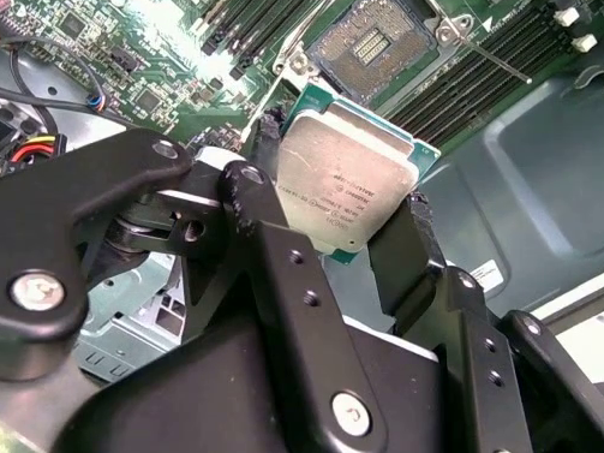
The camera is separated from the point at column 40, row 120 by 288 mm.
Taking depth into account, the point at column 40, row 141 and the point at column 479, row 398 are 276 mm apart.
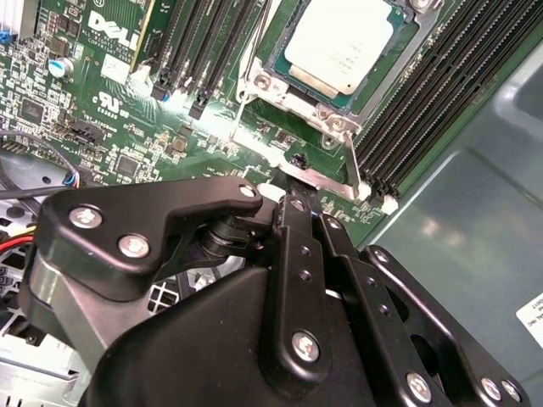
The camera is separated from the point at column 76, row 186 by 193 mm.
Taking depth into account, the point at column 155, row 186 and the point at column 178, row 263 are 25 mm apart.
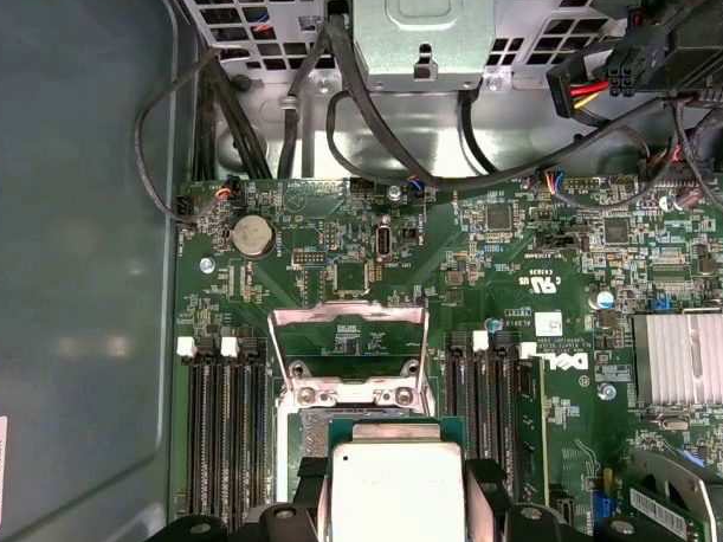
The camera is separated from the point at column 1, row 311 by 123 mm.
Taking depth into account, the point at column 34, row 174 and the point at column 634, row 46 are 191 mm apart.
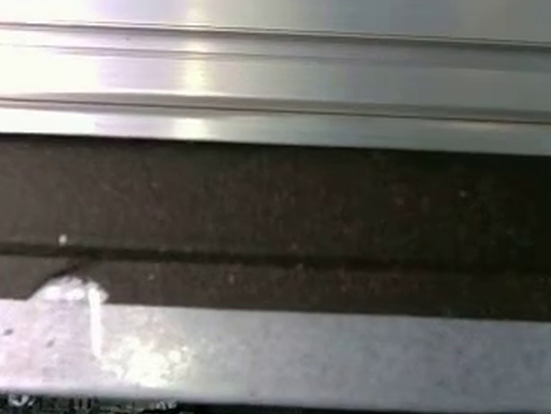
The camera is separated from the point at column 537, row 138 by 229 mm.
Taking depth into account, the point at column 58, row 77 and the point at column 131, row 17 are 31 mm apart.
